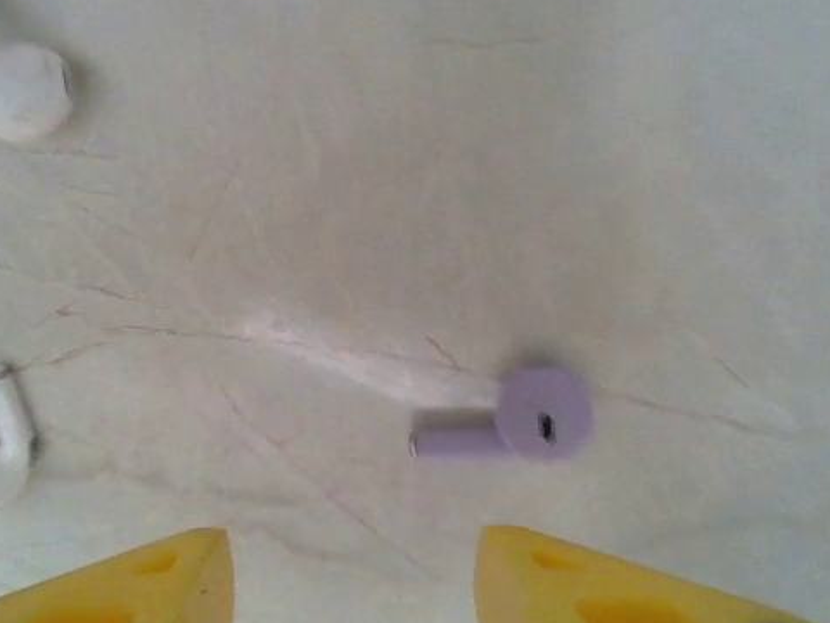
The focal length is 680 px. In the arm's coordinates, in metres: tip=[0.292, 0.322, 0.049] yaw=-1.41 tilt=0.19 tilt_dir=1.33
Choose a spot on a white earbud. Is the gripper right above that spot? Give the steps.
White earbud: at (12, 87)
Spot straight below the gripper: (386, 417)
Offset right in the picture ≈ -0.057 m
Offset up in the picture ≈ 0.061 m
Picture right, in the arm's axes = (cos(yaw), sin(yaw)) = (cos(-1.41), sin(-1.41)) = (0.160, -0.987)
Picture up, in the arm's axes = (-sin(yaw), cos(yaw)) = (0.987, 0.160)
Move = offset right × picture right + offset up × picture up = -0.057 × (0.160, -0.987) + 0.061 × (0.987, 0.160) = (0.051, 0.066) m
New position = tip + move = (0.292, 0.322) + (0.051, 0.066) = (0.343, 0.388) m
Length of the move = √(0.051² + 0.066²) = 0.083 m
Lined up (within 0.02 m)? 0.083 ≥ 0.02, so no
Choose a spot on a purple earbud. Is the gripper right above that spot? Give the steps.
Purple earbud: at (543, 416)
Spot straight below the gripper: (386, 417)
Offset right in the picture ≈ 0.028 m
Offset up in the picture ≈ 0.005 m
Picture right, in the arm's axes = (cos(yaw), sin(yaw)) = (cos(-1.41), sin(-1.41)) = (0.160, -0.987)
Picture up, in the arm's axes = (-sin(yaw), cos(yaw)) = (0.987, 0.160)
Move = offset right × picture right + offset up × picture up = 0.028 × (0.160, -0.987) + 0.005 × (0.987, 0.160) = (0.009, -0.027) m
New position = tip + move = (0.292, 0.322) + (0.009, -0.027) = (0.301, 0.295) m
Length of the move = √(0.009² + (-0.027)²) = 0.028 m
Lined up (within 0.02 m)? 0.028 ≥ 0.02, so no
